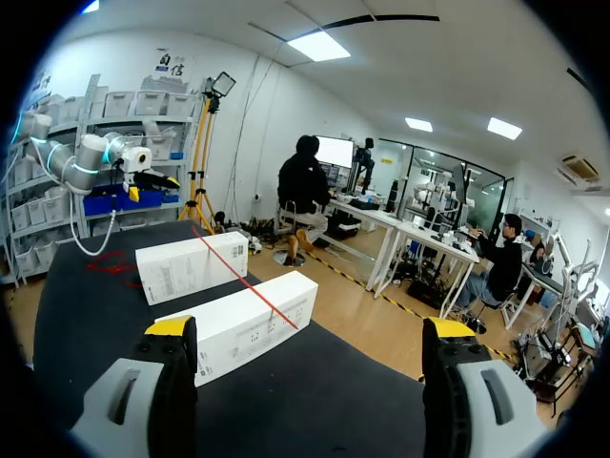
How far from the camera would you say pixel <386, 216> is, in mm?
1908 mm or so.
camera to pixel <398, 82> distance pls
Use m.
Estimated at 2.203 m.
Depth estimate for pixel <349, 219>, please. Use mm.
I'd say 3357 mm.
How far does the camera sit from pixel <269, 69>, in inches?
Approximately 87.1 in.
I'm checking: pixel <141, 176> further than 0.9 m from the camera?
No
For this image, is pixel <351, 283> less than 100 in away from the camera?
Yes
